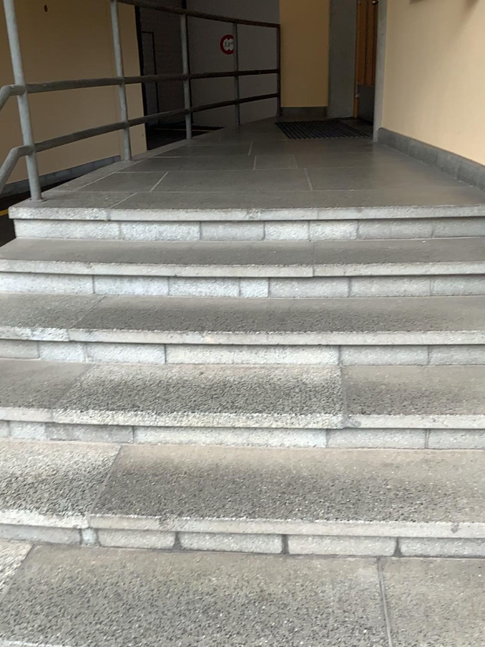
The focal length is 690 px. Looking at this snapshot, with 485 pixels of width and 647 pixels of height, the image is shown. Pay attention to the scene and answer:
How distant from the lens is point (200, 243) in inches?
113

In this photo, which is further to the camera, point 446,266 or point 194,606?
point 446,266

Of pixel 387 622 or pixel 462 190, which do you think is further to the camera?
pixel 462 190

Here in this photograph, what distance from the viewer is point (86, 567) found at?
1.88 meters

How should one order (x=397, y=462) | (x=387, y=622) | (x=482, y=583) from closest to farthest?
(x=387, y=622) → (x=482, y=583) → (x=397, y=462)

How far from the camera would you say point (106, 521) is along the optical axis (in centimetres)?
189

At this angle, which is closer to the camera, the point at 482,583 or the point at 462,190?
the point at 482,583

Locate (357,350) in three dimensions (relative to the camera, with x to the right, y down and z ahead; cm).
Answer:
(40, 10, 238)

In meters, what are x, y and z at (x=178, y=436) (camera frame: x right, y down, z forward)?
(-0.20, 0.35, 2.16)

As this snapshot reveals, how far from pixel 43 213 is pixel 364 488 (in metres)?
1.88

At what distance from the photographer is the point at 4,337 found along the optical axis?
2528mm

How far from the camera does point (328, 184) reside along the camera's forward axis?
10.6 feet

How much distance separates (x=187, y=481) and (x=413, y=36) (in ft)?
10.4

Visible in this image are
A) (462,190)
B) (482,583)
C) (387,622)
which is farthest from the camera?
(462,190)

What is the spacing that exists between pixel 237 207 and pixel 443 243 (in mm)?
855

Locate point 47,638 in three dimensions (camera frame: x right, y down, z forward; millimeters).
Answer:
(-467, 756, 1663)

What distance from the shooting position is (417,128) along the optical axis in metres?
4.04

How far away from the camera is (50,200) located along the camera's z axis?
10.5 feet

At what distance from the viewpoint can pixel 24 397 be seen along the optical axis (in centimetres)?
229

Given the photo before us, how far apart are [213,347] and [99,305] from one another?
49 cm

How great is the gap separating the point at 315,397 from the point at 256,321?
0.40m

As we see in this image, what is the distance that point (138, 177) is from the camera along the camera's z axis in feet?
12.0

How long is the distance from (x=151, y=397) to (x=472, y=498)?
1.01 meters
